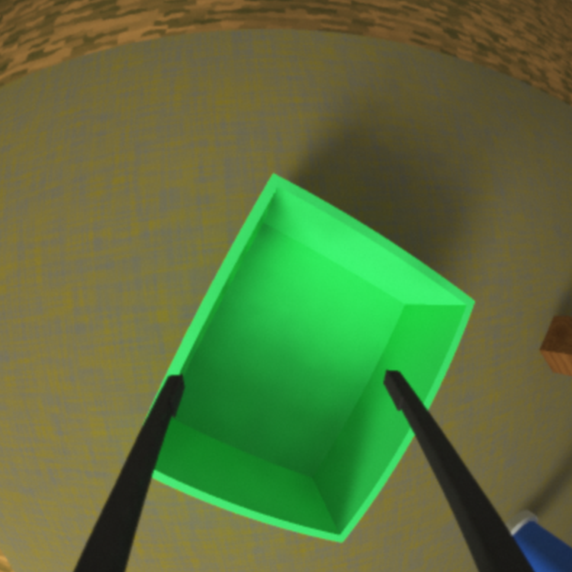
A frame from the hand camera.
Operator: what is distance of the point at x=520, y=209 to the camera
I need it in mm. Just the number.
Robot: 302
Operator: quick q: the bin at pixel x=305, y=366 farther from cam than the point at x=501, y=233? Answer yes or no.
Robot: no
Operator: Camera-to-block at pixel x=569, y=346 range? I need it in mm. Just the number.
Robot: 258
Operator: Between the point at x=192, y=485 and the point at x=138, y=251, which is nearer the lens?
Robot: point at x=192, y=485
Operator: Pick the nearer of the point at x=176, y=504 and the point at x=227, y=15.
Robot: point at x=176, y=504
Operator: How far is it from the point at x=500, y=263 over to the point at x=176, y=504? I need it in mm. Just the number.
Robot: 399
